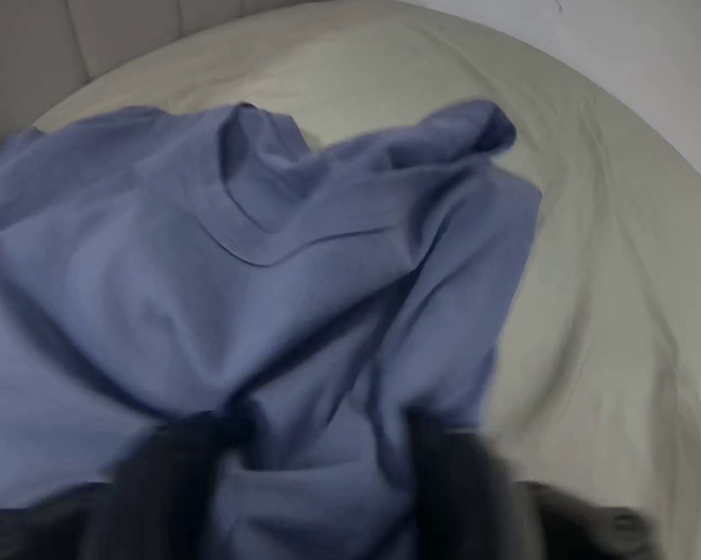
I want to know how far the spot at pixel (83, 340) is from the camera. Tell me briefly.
About 4.5 in from the camera.
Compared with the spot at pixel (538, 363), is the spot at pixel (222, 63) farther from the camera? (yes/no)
Yes
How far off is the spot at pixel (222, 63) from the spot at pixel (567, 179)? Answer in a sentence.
The distance is about 13.1 in.
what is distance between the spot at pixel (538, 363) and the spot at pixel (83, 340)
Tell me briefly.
Approximately 8.5 in.
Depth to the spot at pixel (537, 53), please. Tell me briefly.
About 22.1 in.
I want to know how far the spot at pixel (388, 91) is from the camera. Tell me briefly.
9.4 in or so.
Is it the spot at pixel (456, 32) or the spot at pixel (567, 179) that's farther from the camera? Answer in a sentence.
My answer is the spot at pixel (456, 32).
